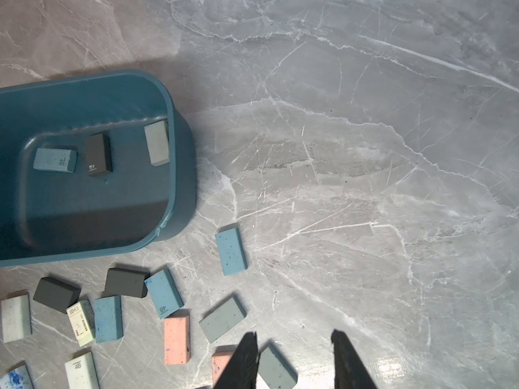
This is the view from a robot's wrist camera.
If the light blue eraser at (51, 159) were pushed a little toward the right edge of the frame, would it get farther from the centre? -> no
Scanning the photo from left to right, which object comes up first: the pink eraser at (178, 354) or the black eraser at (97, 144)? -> the black eraser
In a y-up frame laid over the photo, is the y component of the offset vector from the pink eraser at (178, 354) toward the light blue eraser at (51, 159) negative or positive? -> positive
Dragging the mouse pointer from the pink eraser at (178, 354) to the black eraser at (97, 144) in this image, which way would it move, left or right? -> left
